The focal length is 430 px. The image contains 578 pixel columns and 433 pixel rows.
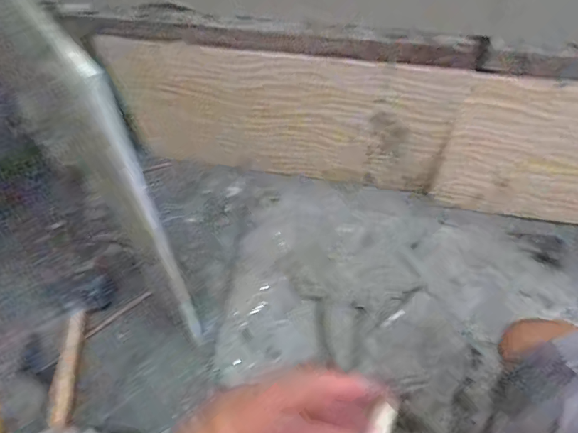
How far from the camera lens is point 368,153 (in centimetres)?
83.2

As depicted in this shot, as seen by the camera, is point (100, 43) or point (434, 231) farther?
point (434, 231)

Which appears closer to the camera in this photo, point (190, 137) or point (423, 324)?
point (423, 324)

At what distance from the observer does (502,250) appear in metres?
0.839

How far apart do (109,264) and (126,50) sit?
45.5 cm

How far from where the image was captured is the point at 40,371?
0.837 m

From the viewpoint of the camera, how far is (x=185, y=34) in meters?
0.724

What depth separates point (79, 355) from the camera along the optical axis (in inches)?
29.88

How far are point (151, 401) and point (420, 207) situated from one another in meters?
0.612

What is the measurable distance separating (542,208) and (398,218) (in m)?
0.272

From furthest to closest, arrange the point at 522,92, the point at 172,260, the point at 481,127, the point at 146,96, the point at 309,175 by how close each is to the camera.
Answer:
the point at 309,175, the point at 146,96, the point at 481,127, the point at 522,92, the point at 172,260

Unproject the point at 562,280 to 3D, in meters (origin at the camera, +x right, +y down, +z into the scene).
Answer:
(0.516, 0.121, 0.816)

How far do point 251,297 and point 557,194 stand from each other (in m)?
0.603

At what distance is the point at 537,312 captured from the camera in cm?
79.6

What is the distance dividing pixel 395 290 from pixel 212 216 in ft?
1.327

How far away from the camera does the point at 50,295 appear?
2.894 feet

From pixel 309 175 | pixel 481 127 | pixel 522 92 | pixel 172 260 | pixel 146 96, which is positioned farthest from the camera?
pixel 309 175

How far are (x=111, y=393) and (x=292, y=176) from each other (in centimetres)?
53.3

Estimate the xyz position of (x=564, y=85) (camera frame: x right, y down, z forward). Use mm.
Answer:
(405, -193, 636)

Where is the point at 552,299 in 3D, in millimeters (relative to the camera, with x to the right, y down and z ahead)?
(489, 155, 805)

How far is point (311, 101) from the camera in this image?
0.768 meters

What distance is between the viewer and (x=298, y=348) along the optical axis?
728 mm

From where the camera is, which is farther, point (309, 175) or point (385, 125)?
point (309, 175)
